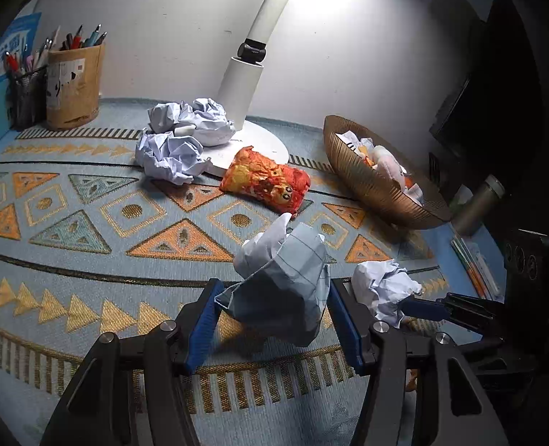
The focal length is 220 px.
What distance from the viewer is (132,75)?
24.0 centimetres

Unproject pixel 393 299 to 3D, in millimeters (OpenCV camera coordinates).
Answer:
(92, 59, 147)

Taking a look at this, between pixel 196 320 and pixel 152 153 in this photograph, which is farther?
pixel 152 153

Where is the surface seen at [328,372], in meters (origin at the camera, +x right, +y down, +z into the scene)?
(0.040, 0.109, 0.131)

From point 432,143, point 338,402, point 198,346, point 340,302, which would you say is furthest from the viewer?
point 432,143

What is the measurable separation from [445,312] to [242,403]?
0.184 metres

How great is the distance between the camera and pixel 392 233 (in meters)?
0.302

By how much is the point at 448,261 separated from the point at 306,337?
39.4cm

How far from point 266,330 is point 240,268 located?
3.6 centimetres

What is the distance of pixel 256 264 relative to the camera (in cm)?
10.5

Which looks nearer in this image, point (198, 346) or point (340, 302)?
point (198, 346)

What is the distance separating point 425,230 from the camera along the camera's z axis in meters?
0.369

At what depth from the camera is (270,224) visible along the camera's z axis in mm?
215

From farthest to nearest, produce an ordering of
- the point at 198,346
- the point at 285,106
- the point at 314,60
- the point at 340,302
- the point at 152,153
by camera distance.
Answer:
the point at 285,106 > the point at 314,60 > the point at 152,153 > the point at 340,302 > the point at 198,346

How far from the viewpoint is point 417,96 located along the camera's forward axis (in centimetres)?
36.1

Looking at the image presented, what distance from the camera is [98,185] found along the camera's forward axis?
0.530ft

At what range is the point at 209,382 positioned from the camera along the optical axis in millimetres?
102

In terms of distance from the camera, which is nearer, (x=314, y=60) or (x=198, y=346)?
(x=198, y=346)

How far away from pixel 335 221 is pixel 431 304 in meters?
0.148

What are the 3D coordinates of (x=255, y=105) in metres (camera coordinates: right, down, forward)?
(-0.032, -0.201, 0.342)

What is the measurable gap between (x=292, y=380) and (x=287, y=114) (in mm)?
388

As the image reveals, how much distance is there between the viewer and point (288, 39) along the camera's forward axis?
26.0 centimetres

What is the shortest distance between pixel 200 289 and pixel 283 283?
0.077m
